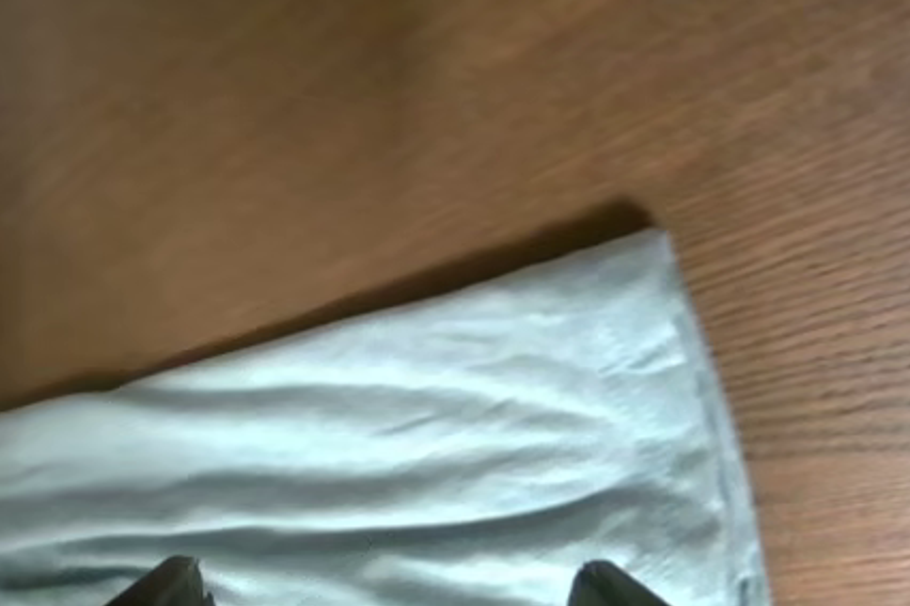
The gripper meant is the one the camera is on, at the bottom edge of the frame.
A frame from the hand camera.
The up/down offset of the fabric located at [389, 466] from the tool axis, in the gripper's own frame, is 6.3 centimeters down.
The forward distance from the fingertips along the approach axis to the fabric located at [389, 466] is 12.0 centimeters.
